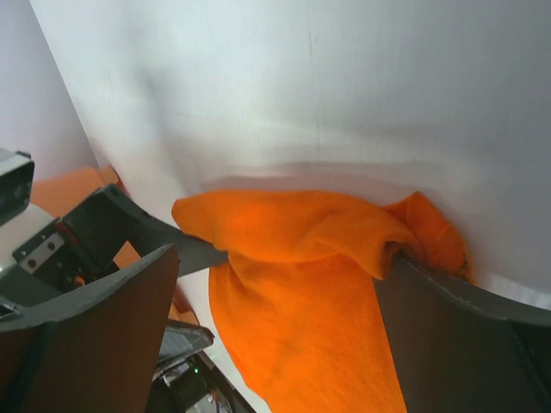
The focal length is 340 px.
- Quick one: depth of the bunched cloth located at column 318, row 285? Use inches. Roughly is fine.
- 7 inches.
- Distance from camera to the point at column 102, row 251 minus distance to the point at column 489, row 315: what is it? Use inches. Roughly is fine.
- 8 inches.
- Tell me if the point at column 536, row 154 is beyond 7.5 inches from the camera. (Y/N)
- N.
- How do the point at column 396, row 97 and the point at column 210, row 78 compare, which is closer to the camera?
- The point at column 396, row 97.
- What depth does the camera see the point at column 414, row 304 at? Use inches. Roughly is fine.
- 4 inches.
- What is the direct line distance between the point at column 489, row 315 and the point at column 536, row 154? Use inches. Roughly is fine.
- 2 inches.
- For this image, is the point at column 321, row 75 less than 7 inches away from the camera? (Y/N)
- Y.
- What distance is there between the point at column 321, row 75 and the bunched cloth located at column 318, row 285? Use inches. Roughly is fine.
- 4 inches.
